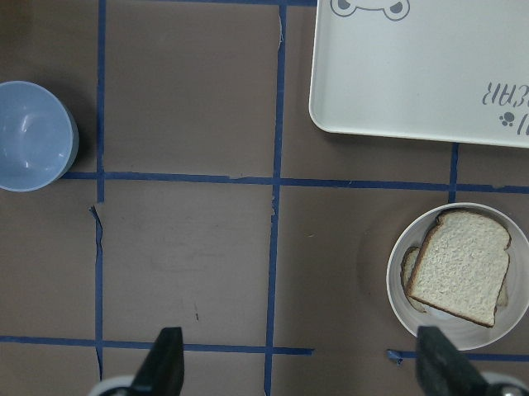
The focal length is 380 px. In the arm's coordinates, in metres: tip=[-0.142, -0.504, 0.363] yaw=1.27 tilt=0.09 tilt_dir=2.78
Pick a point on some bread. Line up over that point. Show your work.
Bread: at (461, 266)
Going straight down, the gripper lands at: (276, 234)
Gap right in the image ≈ 0.234 m
Gap up in the image ≈ -0.042 m
Image right, in the arm's axes = (cos(yaw), sin(yaw)) = (cos(1.27), sin(1.27)) = (0.296, 0.955)
Image up, in the arm's axes = (-sin(yaw), cos(yaw)) = (-0.955, 0.296)
Move = gap right * image right + gap up * image up = 0.234 * (0.296, 0.955) + (-0.042) * (-0.955, 0.296) = (0.109, 0.211) m
Target = tip + move = (-0.142, -0.504) + (0.109, 0.211) = (-0.033, -0.293) m
Distance to move = sqrt(0.109^2 + 0.211^2) = 0.237 m
Lined up already (within 0.02 m)? 0.237 >= 0.02, so no
